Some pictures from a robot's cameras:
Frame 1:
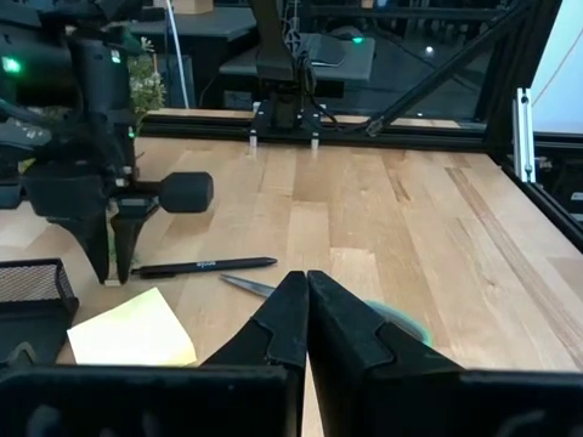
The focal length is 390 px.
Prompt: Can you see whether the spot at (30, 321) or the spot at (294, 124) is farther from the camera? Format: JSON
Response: {"value": "spot at (294, 124)"}

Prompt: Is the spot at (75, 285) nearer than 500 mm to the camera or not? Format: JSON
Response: {"value": true}

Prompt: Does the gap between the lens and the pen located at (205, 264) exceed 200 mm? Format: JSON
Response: {"value": true}

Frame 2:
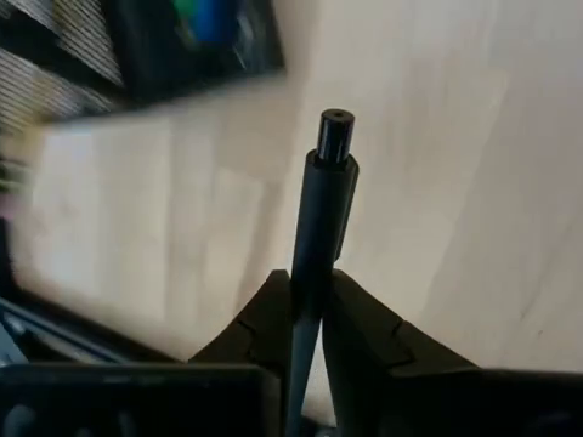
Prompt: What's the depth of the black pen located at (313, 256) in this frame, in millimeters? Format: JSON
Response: {"value_mm": 93}

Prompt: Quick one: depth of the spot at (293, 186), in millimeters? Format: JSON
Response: {"value_mm": 229}

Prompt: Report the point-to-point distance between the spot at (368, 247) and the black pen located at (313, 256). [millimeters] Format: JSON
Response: {"value_mm": 139}

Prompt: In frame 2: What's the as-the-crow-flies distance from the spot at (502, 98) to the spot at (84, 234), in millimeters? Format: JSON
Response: {"value_mm": 288}

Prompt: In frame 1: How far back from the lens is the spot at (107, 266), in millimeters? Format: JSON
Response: {"value_mm": 344}

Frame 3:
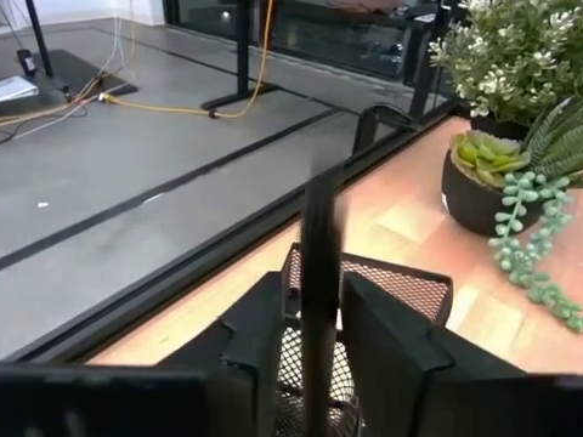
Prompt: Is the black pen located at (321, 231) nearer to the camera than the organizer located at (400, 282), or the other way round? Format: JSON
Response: {"value": "black pen"}

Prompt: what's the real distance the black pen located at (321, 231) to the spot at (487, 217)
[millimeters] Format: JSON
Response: {"value_mm": 309}

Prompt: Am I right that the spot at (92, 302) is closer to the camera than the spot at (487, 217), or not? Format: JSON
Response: {"value": false}

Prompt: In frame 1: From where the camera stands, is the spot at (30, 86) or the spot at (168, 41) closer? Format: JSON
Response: {"value": "spot at (30, 86)"}

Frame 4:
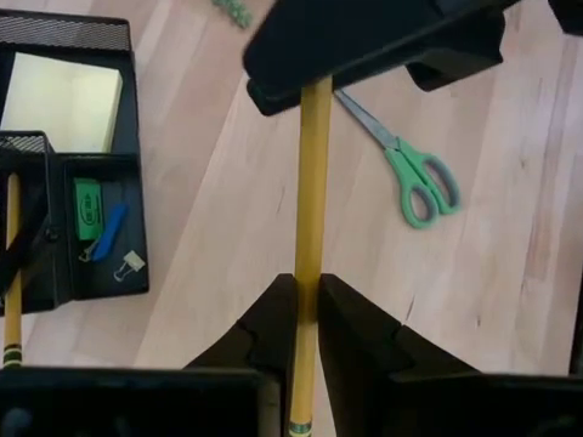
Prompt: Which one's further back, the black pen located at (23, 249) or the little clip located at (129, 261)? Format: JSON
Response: {"value": "little clip"}

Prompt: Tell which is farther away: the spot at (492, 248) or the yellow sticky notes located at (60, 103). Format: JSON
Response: {"value": "spot at (492, 248)"}

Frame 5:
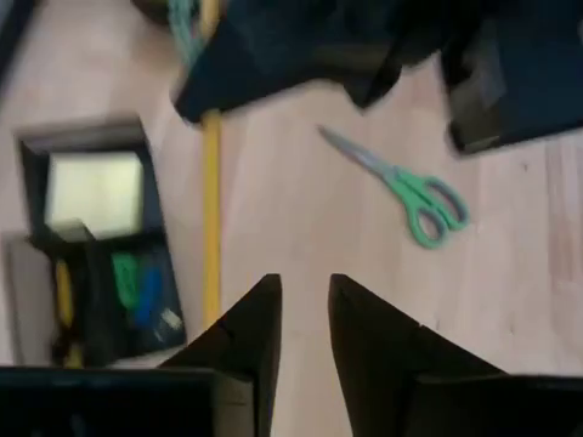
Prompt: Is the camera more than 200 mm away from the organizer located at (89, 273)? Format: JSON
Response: {"value": true}

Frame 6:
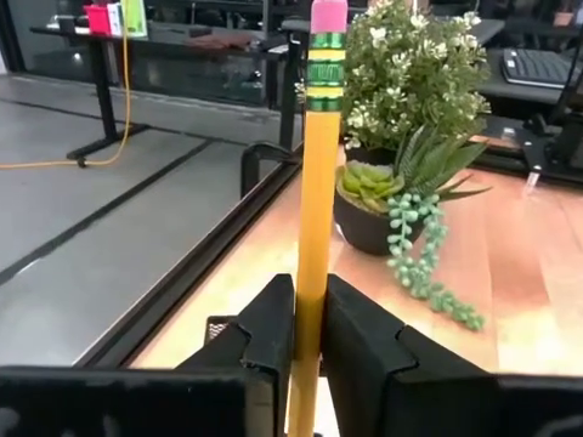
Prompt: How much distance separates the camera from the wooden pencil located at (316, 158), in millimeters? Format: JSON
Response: {"value_mm": 84}

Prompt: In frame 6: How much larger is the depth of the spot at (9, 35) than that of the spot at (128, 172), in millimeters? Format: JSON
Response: {"value_mm": 1436}

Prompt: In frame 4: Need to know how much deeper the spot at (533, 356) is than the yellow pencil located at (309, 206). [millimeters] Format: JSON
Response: {"value_mm": 359}

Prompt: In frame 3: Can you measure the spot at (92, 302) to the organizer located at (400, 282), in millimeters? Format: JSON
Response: {"value_mm": 1262}

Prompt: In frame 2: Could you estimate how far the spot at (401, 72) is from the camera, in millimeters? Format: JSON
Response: {"value_mm": 193}

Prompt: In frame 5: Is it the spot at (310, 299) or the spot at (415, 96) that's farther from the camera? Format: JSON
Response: {"value": "spot at (415, 96)"}

